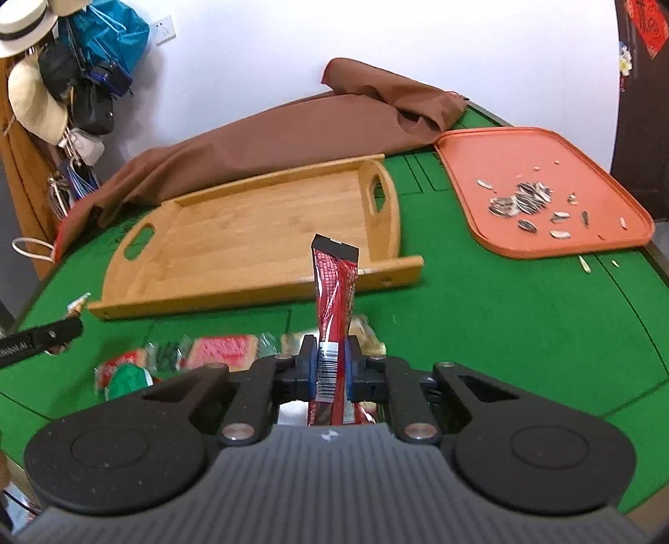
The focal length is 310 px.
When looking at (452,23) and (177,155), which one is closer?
(177,155)

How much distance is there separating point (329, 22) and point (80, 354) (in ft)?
3.344

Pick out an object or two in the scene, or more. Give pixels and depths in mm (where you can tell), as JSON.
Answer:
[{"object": "red stick packet", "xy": [335, 288]}, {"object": "wooden tray", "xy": [259, 226], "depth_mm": 378}]

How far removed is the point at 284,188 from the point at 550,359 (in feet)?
1.297

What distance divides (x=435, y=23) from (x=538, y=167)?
702 millimetres

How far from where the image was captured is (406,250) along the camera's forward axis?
0.303 m

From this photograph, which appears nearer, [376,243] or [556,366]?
[556,366]

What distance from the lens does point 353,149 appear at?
48.6 cm

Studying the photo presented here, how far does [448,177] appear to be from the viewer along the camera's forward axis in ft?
1.309

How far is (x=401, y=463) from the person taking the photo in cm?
4.7

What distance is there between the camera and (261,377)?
83mm

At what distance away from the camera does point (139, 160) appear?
0.588m

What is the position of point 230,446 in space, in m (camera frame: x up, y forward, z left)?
(-0.036, 0.052, 0.020)

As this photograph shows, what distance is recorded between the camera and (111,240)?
1.638 ft

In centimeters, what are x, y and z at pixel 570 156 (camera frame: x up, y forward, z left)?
(18.1, 37.6, -39.6)

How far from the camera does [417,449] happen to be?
5.0 centimetres

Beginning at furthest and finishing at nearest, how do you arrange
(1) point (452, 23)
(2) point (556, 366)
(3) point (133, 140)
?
(3) point (133, 140), (1) point (452, 23), (2) point (556, 366)

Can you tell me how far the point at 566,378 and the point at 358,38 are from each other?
3.276 feet
